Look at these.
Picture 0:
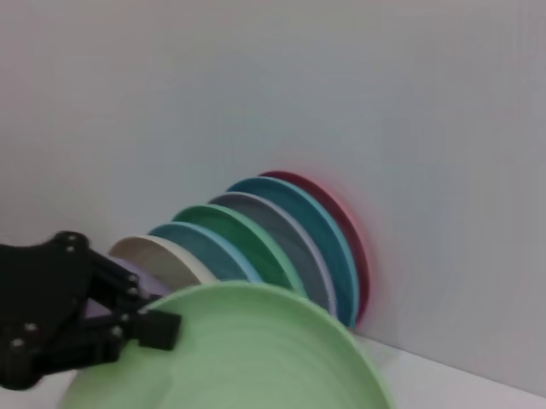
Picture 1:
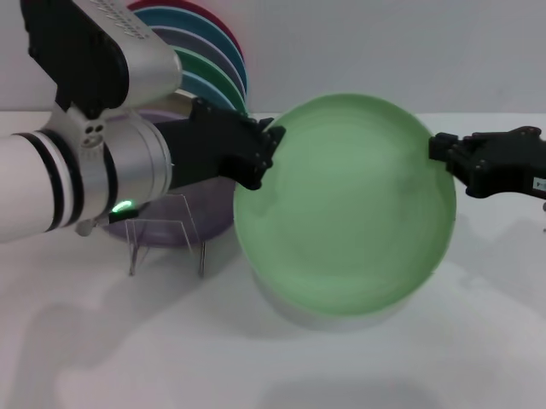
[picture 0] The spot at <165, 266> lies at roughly 40 cm from the camera.
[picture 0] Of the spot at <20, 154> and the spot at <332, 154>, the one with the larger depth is the spot at <20, 154>.
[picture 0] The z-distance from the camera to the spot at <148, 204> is 71 cm.
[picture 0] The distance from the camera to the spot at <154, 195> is 69 cm.
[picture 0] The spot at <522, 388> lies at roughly 48 cm from the camera.
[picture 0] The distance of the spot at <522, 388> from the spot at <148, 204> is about 49 cm.
